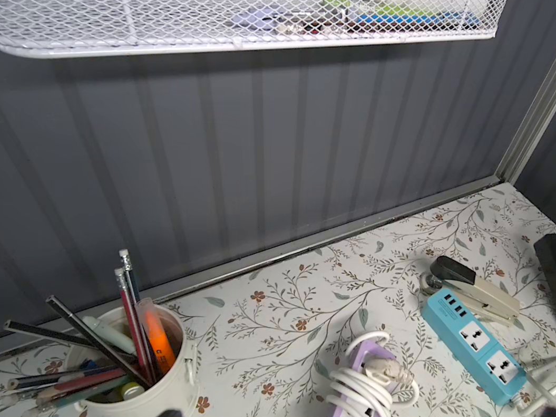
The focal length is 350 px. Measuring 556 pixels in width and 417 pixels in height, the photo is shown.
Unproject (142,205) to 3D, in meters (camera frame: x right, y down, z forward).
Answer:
(-0.153, -0.002, 0.470)

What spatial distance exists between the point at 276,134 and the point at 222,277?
215 millimetres

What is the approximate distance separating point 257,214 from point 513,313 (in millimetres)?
410

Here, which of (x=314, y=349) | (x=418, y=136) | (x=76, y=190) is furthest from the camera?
(x=418, y=136)

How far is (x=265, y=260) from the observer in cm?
56.9

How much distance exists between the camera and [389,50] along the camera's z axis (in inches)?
17.67

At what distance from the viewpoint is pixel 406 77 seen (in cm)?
48.4

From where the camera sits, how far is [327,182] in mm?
562

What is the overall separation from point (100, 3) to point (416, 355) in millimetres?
467

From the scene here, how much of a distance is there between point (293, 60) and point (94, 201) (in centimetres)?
26.4

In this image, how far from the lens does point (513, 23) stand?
49.1 centimetres

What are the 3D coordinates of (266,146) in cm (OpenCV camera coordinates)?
(-1.0, -7.4, 47.7)

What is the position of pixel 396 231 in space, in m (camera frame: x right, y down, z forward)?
(0.215, 0.039, 0.611)

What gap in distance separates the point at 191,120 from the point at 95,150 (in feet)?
0.310

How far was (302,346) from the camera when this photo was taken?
1.545ft

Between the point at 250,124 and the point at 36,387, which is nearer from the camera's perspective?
the point at 36,387

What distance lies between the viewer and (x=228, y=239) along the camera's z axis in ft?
1.842

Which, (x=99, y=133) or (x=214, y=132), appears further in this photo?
(x=214, y=132)

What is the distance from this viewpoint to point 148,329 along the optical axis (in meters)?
0.379

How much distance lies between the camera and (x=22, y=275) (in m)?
0.474

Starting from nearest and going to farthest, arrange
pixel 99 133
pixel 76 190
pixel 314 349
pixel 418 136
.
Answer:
pixel 99 133 < pixel 76 190 < pixel 314 349 < pixel 418 136

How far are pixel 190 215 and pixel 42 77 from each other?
0.205m

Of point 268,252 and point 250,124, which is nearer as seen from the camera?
point 250,124
